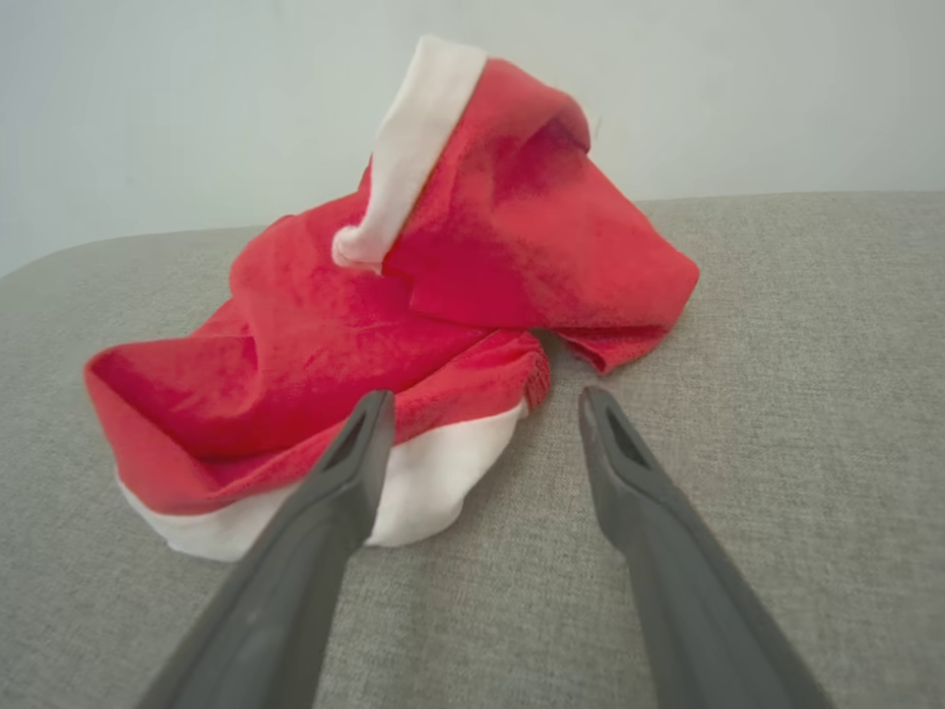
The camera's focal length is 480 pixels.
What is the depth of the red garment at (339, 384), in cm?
13.7
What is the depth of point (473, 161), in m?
0.12
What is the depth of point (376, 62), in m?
0.44
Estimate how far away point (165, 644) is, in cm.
12.7
